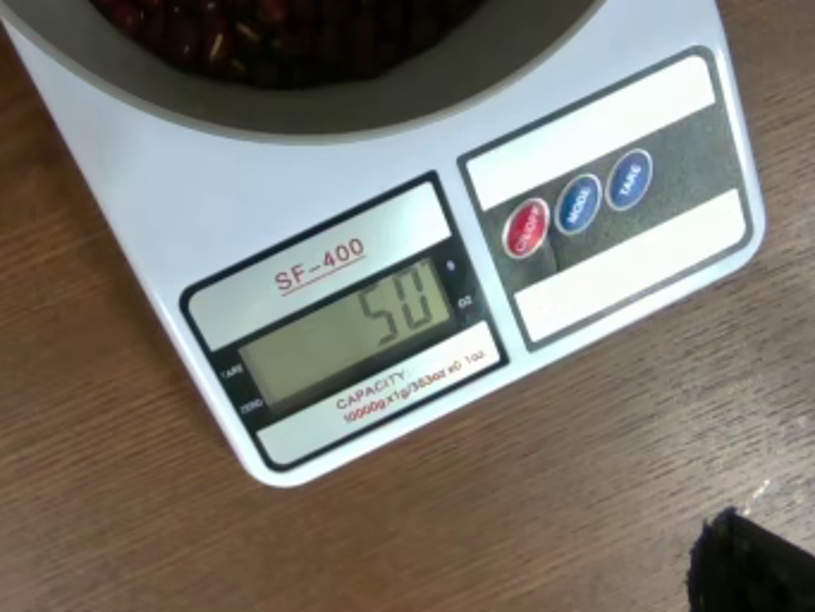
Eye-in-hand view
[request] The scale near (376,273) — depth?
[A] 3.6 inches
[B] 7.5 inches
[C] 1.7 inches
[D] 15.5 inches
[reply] [B] 7.5 inches
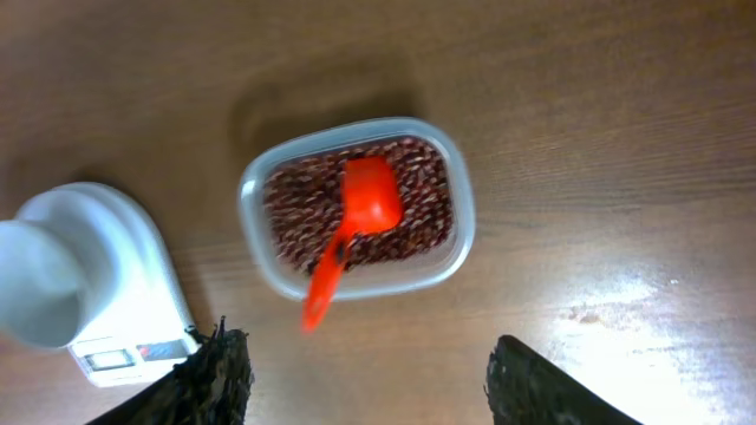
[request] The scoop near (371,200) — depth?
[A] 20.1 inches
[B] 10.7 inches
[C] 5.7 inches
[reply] [B] 10.7 inches
